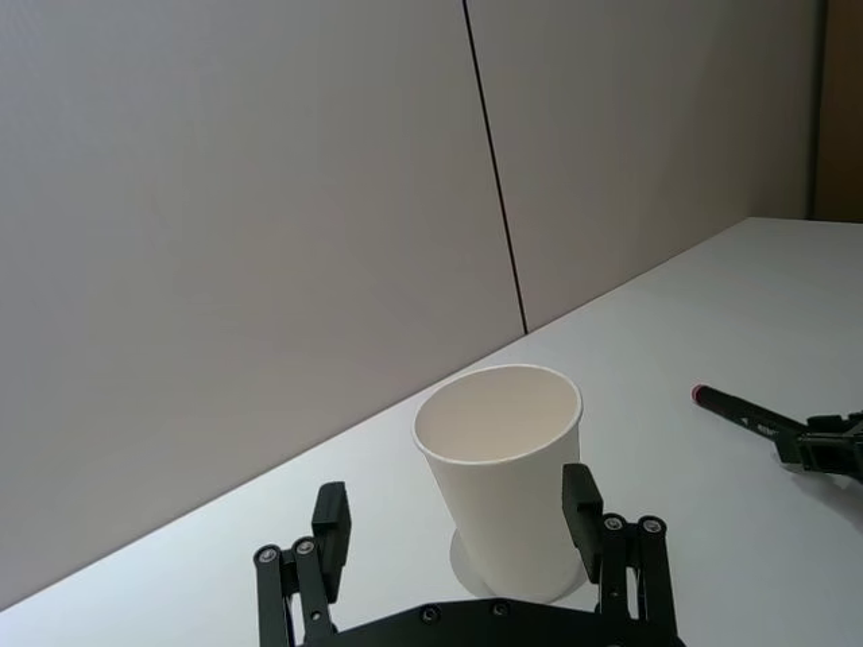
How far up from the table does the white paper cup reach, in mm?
115mm
